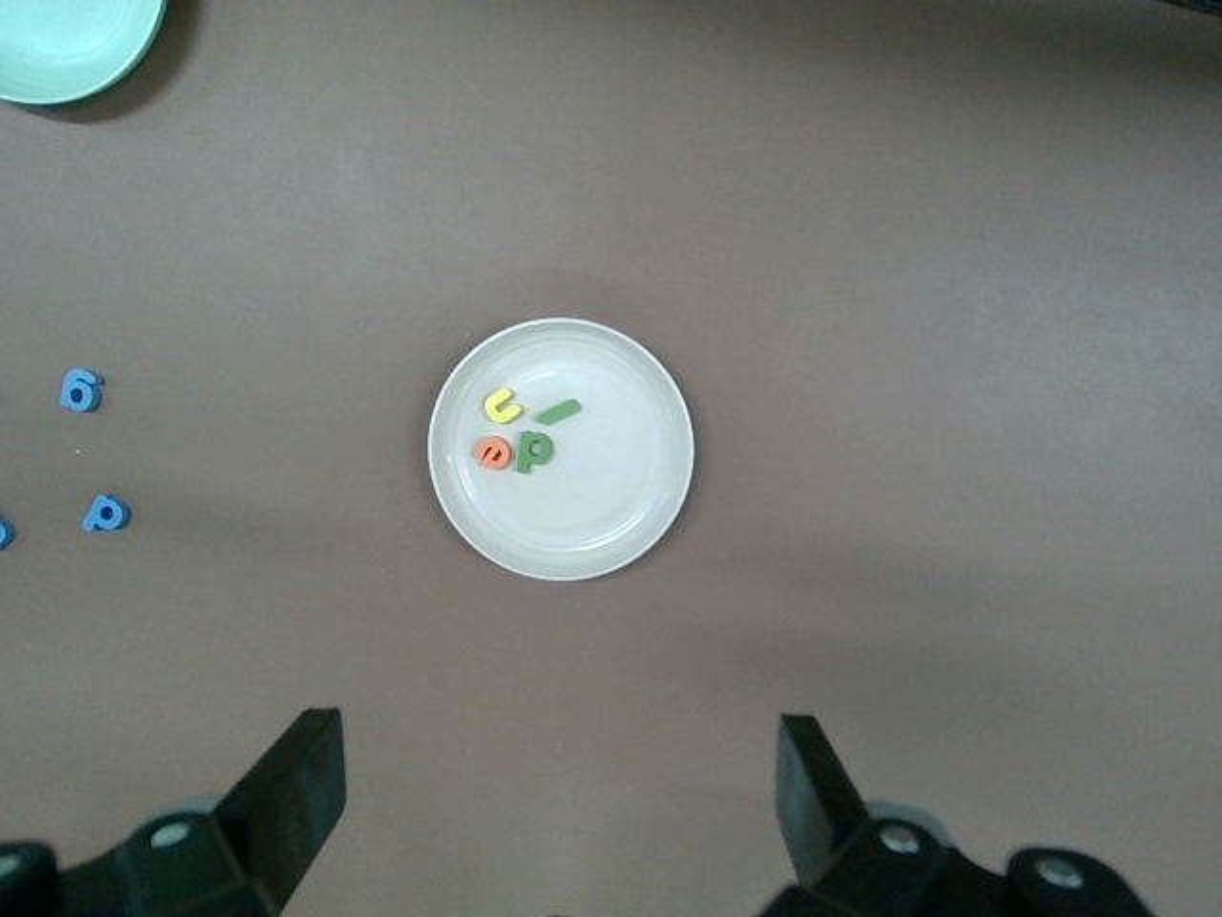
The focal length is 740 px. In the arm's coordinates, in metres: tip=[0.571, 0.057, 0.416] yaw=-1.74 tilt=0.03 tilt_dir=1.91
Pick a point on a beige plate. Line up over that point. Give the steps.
Beige plate: pixel (611, 497)
Where the gripper would land: (608, 469)
Offset right in the image ~ 0.003 m
Offset up in the image ~ -0.022 m
Image right, in the arm's axes = (cos(yaw), sin(yaw)) = (cos(-1.74), sin(-1.74)) = (-0.168, -0.986)
Image up, in the arm's axes = (-sin(yaw), cos(yaw)) = (0.986, -0.168)
Move = offset right * image right + offset up * image up = 0.003 * (-0.168, -0.986) + (-0.022) * (0.986, -0.168) = (-0.022, 0.001) m
New position = tip + move = (0.571, 0.057) + (-0.022, 0.001) = (0.549, 0.058) m
Length of the move = sqrt((-0.022)**2 + 0.001**2) = 0.022 m
Lined up before the move (within 0.02 m)? 0.022 >= 0.02, so no
